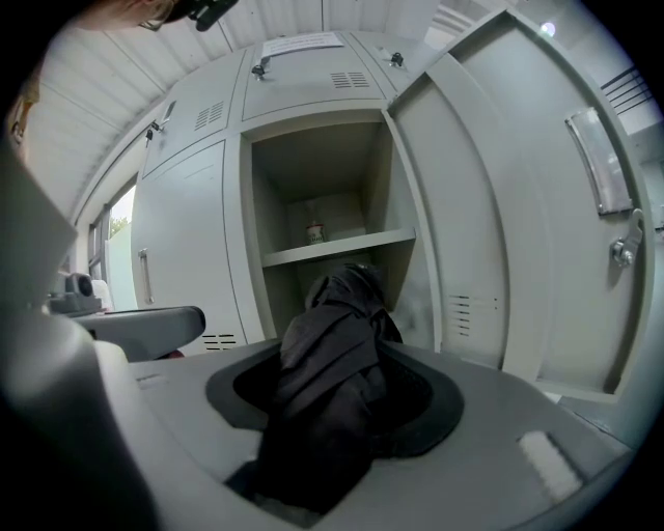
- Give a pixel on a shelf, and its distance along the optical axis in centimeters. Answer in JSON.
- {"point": [332, 248], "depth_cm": 24.8}
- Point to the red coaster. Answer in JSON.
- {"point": null}
